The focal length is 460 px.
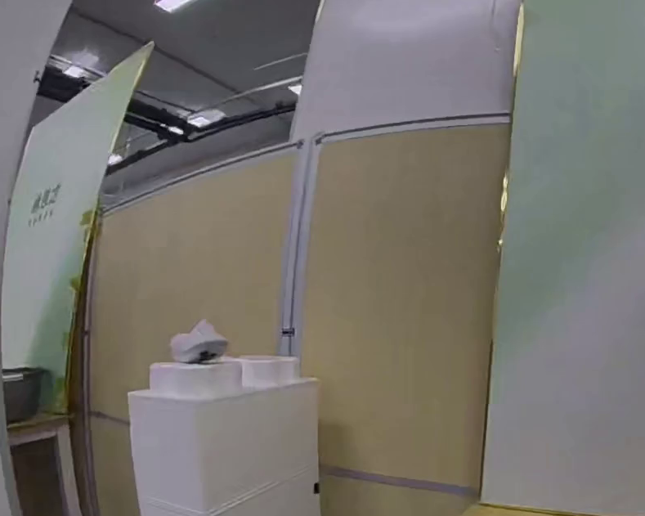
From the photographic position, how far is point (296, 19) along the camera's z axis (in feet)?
21.26

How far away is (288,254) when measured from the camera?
3.183 ft

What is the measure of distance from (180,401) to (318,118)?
26.32 inches

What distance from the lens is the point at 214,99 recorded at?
755.5cm

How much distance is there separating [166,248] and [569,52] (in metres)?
1.03

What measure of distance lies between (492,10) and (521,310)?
62.3 centimetres

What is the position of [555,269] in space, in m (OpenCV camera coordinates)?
(0.345, 0.006, 0.644)

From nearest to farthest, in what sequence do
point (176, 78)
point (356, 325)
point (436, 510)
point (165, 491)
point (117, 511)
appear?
1. point (165, 491)
2. point (436, 510)
3. point (356, 325)
4. point (117, 511)
5. point (176, 78)

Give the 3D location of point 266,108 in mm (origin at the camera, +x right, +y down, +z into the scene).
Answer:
(-862, -2025, 6356)

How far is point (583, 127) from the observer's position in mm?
676

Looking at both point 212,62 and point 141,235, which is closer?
point 141,235

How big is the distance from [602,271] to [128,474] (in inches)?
54.00

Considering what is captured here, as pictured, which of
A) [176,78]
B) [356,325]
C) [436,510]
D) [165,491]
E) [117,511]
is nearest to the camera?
[165,491]

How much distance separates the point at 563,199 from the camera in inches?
26.15

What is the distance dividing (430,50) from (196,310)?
2.493 feet

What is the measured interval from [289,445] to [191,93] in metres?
7.31

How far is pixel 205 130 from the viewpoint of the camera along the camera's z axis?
6.73 m

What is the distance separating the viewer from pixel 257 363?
0.74 meters

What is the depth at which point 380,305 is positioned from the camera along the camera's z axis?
0.82 metres

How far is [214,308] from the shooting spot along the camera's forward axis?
1086 mm

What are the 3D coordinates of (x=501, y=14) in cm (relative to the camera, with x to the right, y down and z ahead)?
(29.5, -50.7, 83.1)

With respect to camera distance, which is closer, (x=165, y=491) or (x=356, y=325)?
(x=165, y=491)

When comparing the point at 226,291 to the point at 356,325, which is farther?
the point at 226,291
